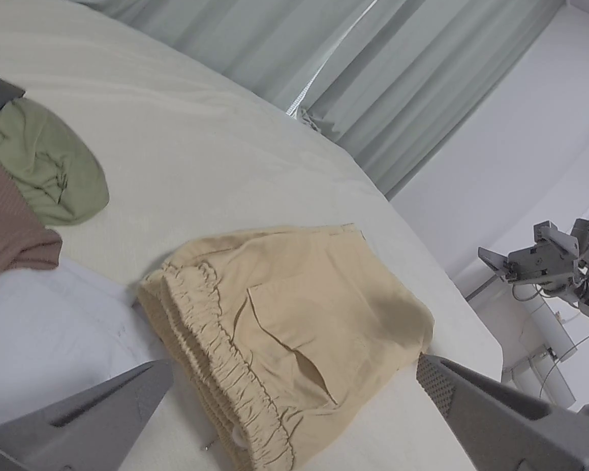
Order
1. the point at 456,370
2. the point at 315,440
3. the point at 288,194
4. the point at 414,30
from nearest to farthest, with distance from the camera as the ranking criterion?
the point at 456,370 → the point at 315,440 → the point at 288,194 → the point at 414,30

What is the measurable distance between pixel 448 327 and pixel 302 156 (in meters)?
0.639

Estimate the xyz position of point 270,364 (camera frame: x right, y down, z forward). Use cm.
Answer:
(-1.7, 9.3, 17.8)

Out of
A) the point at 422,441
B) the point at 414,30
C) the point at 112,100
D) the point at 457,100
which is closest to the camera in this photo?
the point at 422,441

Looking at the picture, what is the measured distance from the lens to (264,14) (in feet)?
2.928

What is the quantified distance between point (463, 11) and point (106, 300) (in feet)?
6.615

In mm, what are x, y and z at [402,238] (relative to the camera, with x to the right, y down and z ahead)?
(403, 12, 942)

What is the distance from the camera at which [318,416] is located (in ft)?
0.535

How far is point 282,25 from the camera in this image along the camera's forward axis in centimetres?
95.4

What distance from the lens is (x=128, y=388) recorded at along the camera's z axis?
0.064m

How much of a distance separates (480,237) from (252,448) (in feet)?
8.256

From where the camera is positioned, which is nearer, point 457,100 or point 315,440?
point 315,440

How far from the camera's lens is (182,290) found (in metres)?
0.145

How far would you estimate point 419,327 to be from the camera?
1.309 ft

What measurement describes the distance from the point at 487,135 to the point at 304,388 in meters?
2.528

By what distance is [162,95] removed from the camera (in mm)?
438

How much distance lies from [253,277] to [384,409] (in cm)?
22.2

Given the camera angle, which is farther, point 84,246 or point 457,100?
point 457,100

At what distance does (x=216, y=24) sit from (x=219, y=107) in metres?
0.594

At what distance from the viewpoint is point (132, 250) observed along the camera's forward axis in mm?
202

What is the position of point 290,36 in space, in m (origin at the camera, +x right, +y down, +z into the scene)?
(-0.015, -0.894, 1.009)

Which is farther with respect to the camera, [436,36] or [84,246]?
[436,36]

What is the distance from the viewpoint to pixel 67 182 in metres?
0.163
